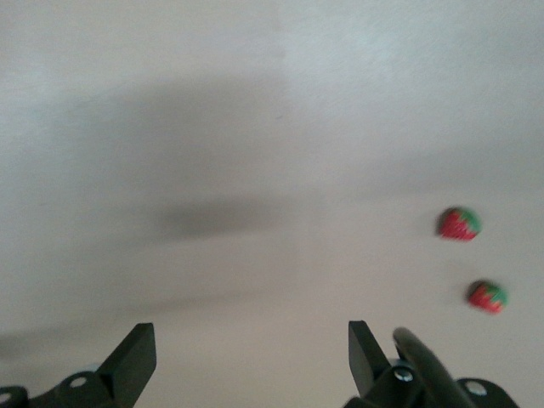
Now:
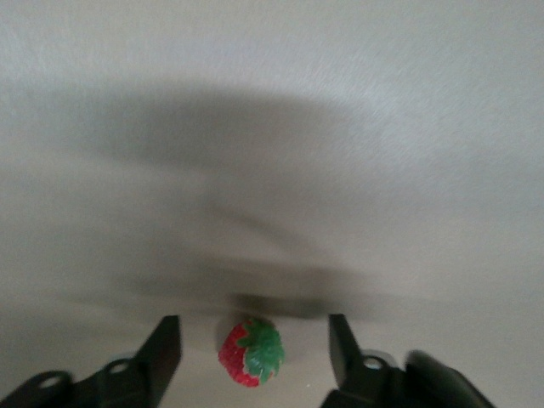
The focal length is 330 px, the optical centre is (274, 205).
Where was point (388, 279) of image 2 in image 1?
[530, 159]
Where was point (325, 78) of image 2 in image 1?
[484, 67]
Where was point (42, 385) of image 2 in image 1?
on the gripper
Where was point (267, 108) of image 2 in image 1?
[456, 91]
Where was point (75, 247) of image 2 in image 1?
[361, 195]
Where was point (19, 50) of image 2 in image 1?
[328, 102]
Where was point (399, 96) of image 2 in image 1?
[524, 63]
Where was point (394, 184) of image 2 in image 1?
[527, 108]
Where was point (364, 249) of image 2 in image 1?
[515, 148]
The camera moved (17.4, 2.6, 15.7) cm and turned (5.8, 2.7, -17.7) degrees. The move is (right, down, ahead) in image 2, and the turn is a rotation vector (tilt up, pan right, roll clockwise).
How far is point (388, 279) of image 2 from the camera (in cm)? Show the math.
Same point in image 1: (530, 159)
Lens distortion: small
Without the rotation = (530, 159) rotated by (-5.8, -2.7, 17.7) degrees = (504, 268)
Shift in x = 504 − 388 = 116 px
Pixels from centre = 504 − 274 = 230 px
Depth = (focal length × move right − pixels from centre × move ahead) / shift = (330 × 17.4 − 230 × 15.7) / 116 = (5742 − 3611) / 116 = 2131 / 116 = 18.4 cm
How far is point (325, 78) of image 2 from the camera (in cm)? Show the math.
Same point in image 1: (484, 67)
Lens distortion: small
Without the rotation = (484, 67) rotated by (-5.8, -2.7, 17.7) degrees = (483, 171)
Shift in x = 483 − 325 = 158 px
Pixels from centre = 483 − 274 = 209 px
Depth = (focal length × move right − pixels from centre × move ahead) / shift = (330 × 17.4 − 209 × 15.7) / 158 = (5742 − 3281.3) / 158 = 2460.7 / 158 = 15.6 cm
